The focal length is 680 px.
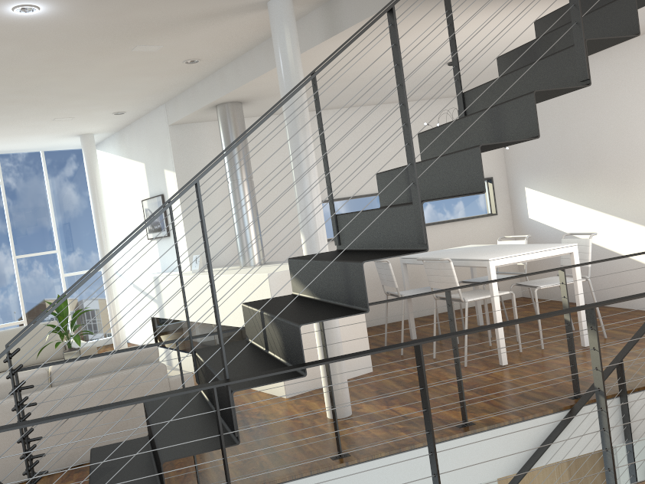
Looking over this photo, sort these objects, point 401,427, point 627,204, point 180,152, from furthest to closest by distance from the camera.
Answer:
point 180,152
point 627,204
point 401,427

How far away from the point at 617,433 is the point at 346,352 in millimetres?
1825

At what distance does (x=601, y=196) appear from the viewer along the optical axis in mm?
6051

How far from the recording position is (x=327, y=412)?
3943 mm

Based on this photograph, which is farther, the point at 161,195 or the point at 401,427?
the point at 161,195

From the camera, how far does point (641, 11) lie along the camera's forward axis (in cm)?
460

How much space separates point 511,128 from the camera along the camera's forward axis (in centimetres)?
260

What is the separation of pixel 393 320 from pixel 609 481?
443cm

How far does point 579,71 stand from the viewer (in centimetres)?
256

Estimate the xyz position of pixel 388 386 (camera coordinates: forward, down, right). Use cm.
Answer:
(446, 95, 43)

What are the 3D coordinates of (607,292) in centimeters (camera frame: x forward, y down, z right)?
(615, 45, 255)

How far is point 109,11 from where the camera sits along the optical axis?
3.60 metres

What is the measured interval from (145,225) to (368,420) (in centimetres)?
221

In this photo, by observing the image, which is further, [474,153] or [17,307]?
[17,307]

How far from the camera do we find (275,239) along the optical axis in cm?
653

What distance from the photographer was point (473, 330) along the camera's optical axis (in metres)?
2.31

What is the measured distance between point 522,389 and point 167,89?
12.1 ft

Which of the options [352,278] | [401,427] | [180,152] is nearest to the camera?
[352,278]

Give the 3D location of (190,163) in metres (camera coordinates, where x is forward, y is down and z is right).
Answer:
(6.29, -0.73, -1.23)

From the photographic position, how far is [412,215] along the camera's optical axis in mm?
2384

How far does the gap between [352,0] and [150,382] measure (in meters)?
2.47

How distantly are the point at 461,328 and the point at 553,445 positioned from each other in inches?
101

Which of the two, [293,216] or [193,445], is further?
[293,216]
